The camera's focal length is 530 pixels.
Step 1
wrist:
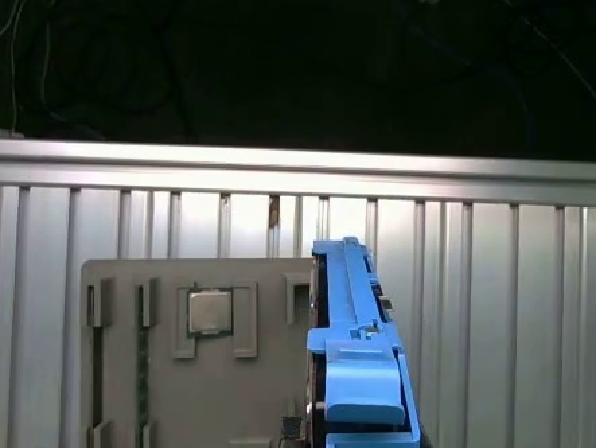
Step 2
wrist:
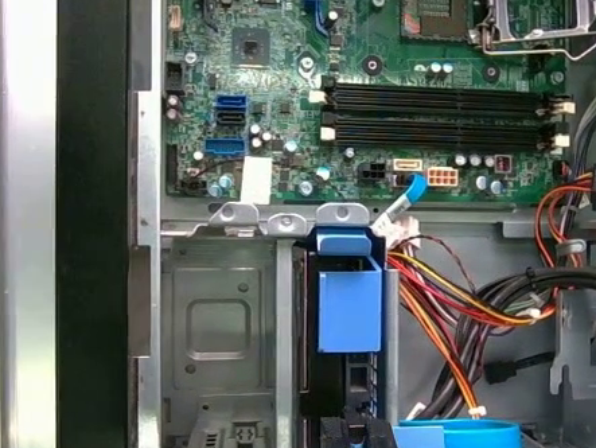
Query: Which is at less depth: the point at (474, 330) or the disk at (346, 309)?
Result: The disk at (346, 309).
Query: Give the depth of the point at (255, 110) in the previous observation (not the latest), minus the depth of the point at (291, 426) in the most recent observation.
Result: 108.4 cm.
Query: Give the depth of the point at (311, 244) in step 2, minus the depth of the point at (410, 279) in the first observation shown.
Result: -25.5 cm.
